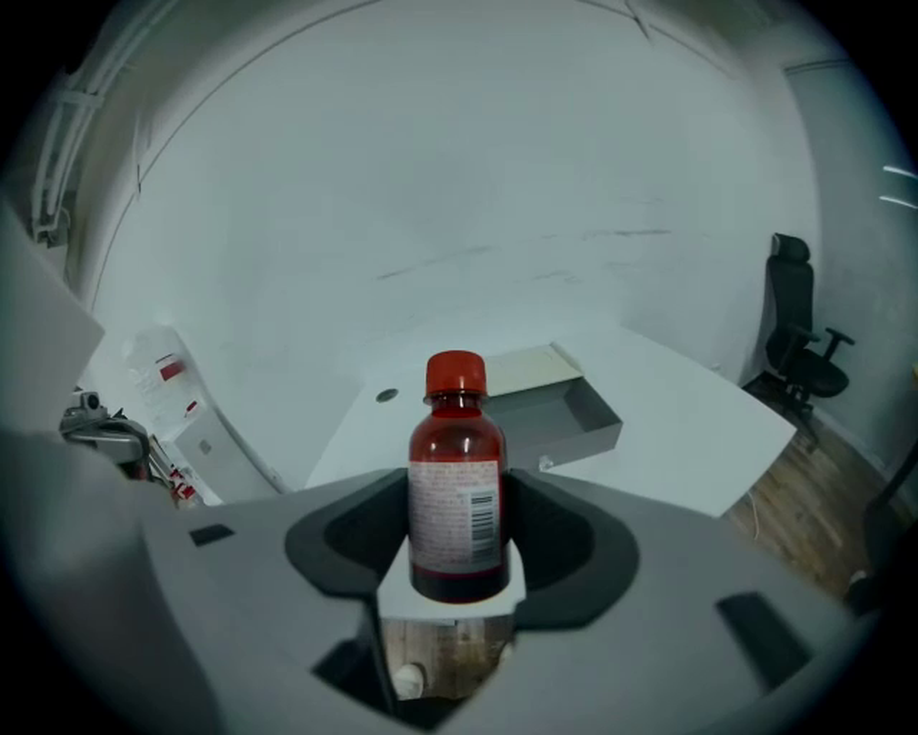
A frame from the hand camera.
what depth is the small bottle at
0.073 m.
Find the depth of the red screw cap.
0.095 m.
Judging by the image, how wide do you think the red screw cap is?
0.018 m.
Check the length of the red screw cap.
0.026 m.
